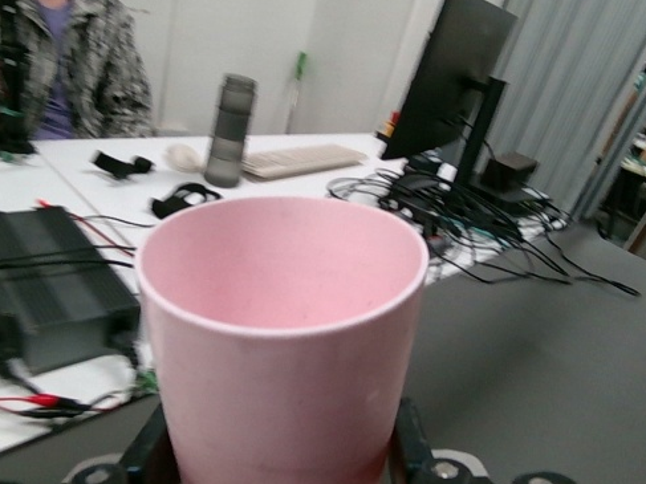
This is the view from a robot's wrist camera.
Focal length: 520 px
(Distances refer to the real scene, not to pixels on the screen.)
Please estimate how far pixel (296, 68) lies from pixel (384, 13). 57.8 centimetres
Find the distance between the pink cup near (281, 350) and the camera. 8.9 centimetres
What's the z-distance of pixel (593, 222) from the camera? 145.1 centimetres
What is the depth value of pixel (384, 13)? 238.3 centimetres
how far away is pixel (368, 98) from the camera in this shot 250.4 centimetres
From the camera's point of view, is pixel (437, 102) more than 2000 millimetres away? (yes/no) no
